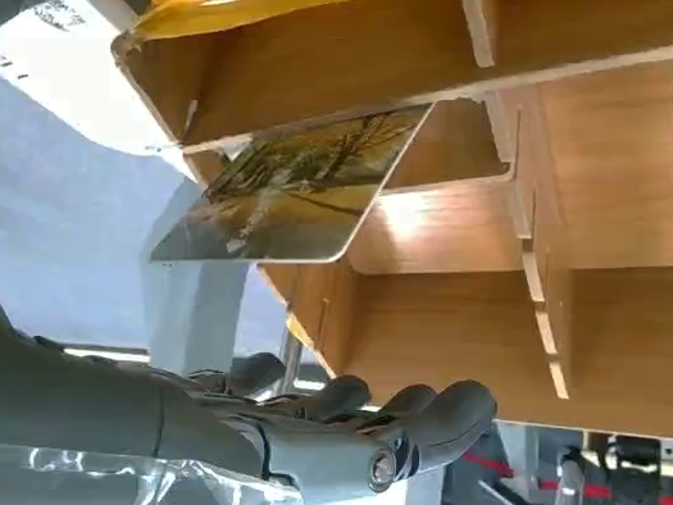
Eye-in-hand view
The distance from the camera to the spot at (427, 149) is 15.5 cm.
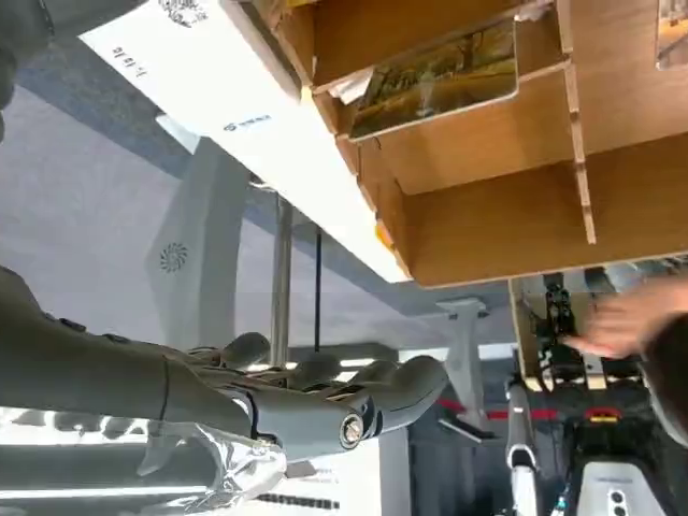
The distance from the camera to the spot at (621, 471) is 160.1 cm.
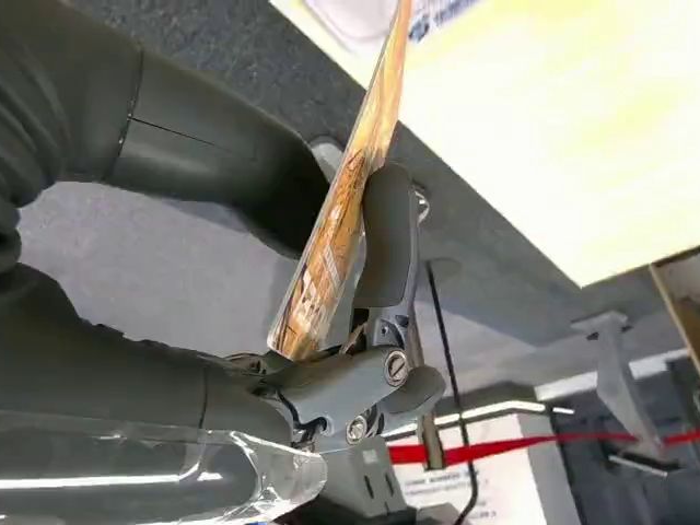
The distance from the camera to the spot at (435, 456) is 135.1 cm.
